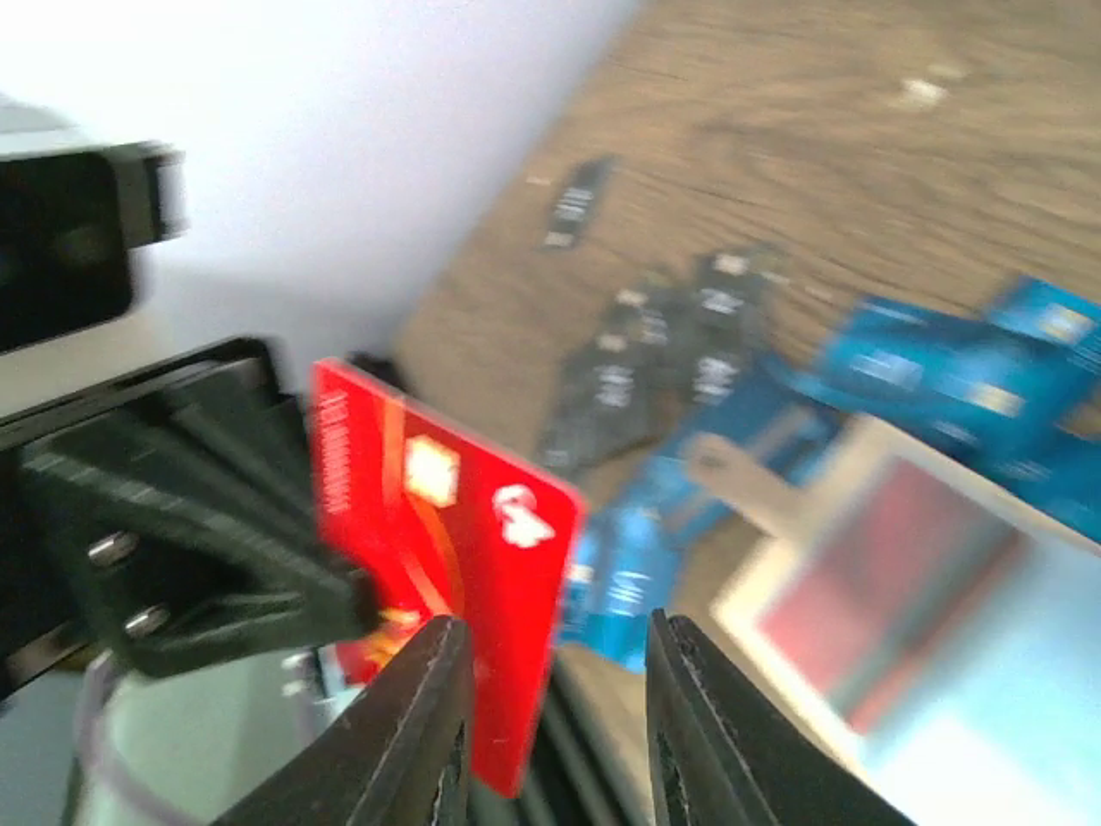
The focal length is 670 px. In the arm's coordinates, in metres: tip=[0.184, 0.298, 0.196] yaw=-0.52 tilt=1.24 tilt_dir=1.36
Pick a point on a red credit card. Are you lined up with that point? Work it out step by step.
Red credit card: pixel (465, 532)
Going straight down, the gripper lands at: (954, 808)
Error right in the image ≈ -0.013 m
Error up in the image ≈ 0.021 m
Image right, in the arm's axes = (cos(yaw), sin(yaw)) = (cos(-0.52), sin(-0.52)) = (0.868, -0.497)
Image up, in the arm's axes = (-sin(yaw), cos(yaw)) = (0.497, 0.868)
Move = error right · image right + error up · image up = -0.013 · (0.868, -0.497) + 0.021 · (0.497, 0.868) = (-0.001, 0.025) m
New position = tip + move = (0.184, 0.298) + (-0.001, 0.025) = (0.183, 0.323) m
Distance to move = √((-0.001)² + 0.025²) = 0.025 m
Lined up (within 0.02 m)? 0.025 ≥ 0.02, so no
